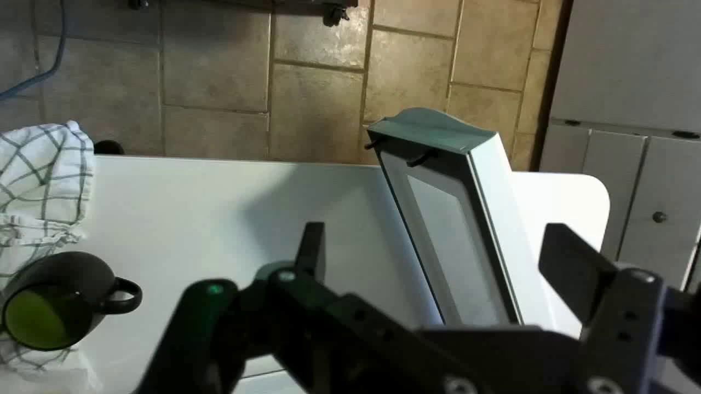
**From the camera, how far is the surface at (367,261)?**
About 65.0 cm

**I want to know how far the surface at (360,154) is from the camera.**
About 139.5 cm

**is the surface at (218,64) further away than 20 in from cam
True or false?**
True

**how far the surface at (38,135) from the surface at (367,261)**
About 47.3 cm

